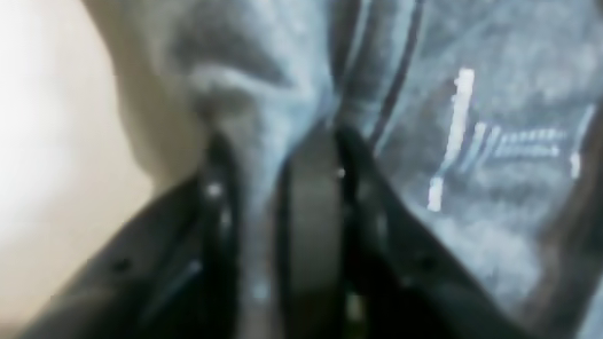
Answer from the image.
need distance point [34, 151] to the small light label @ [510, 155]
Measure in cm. Around 9.0 centimetres.
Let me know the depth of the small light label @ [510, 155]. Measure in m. Around 0.127 metres.
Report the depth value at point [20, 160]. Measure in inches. Around 4.1 inches.
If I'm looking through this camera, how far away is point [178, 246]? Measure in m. Around 0.087 metres.
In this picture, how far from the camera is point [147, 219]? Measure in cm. Around 9.2 centimetres.
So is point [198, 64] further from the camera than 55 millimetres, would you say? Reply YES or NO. YES.
